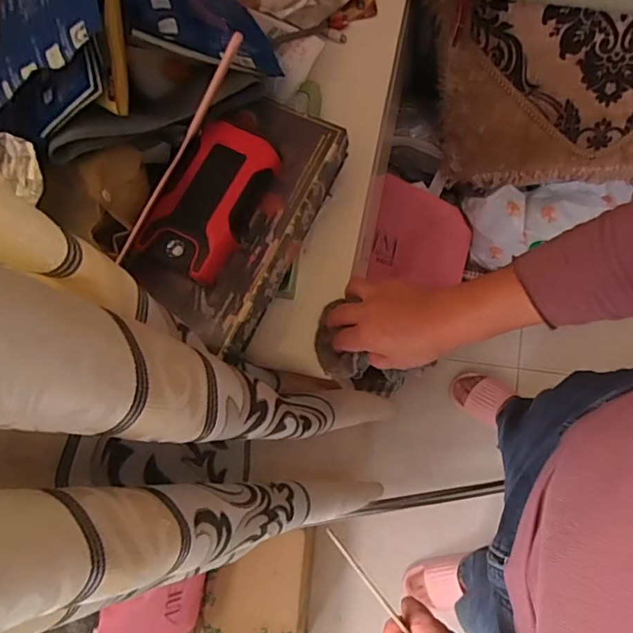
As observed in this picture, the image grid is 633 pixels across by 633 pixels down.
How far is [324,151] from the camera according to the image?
536 millimetres

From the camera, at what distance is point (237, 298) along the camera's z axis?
1.682 ft

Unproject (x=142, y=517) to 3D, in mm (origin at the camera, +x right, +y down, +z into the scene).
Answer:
(-99, 116, 306)

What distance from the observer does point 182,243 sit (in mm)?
505

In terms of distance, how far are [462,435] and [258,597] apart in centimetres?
56.2

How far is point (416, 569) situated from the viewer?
44.95 inches

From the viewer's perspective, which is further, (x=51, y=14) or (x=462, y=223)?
(x=462, y=223)

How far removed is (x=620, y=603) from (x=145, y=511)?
25.2cm

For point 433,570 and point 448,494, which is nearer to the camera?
point 448,494

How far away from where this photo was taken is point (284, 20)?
0.64 meters

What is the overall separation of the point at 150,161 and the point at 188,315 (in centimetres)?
18.7

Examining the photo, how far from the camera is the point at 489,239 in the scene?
3.069 ft

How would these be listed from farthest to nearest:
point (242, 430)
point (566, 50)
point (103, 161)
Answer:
point (566, 50) → point (103, 161) → point (242, 430)

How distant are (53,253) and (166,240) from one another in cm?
22.4

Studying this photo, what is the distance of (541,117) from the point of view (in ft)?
2.31

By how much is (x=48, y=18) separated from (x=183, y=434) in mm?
358

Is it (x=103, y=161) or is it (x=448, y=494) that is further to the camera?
(x=448, y=494)

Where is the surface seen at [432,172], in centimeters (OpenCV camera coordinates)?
(21.2, -26.0, 93.5)

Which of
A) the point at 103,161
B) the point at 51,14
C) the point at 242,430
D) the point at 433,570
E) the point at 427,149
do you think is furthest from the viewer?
the point at 433,570

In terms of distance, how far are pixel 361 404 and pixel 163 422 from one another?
1.748ft

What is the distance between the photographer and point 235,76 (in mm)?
535

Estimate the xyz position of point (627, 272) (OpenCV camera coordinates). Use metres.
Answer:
(0.227, -0.032, 0.359)

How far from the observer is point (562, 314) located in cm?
40.3
